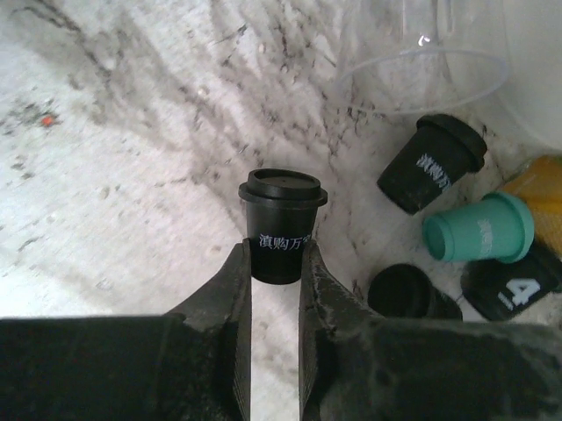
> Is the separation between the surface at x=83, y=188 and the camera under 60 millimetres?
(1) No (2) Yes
1
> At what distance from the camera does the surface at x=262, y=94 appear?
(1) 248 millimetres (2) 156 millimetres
2
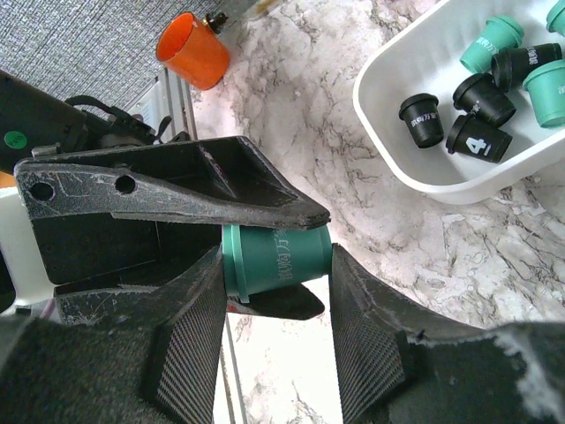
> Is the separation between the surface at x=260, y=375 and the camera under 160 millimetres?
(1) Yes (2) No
2
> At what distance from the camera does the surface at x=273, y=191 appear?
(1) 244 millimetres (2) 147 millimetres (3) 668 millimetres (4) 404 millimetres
2
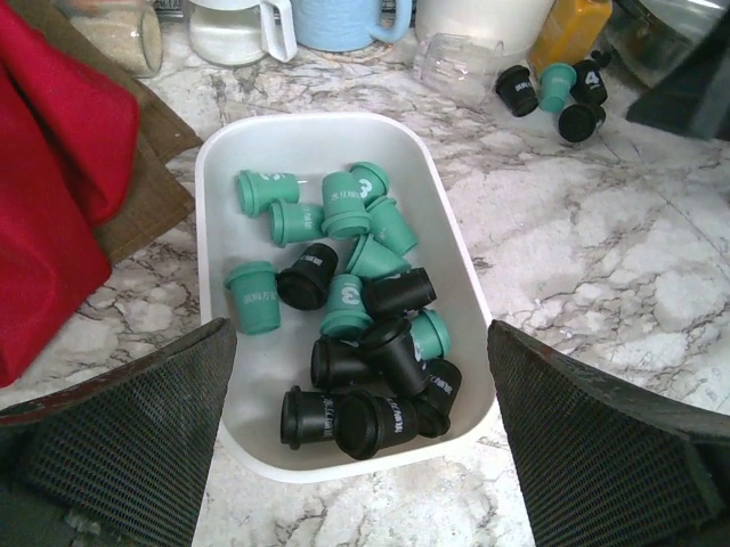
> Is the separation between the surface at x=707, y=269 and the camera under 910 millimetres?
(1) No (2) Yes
2
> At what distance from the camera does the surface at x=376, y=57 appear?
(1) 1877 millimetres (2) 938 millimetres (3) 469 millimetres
3
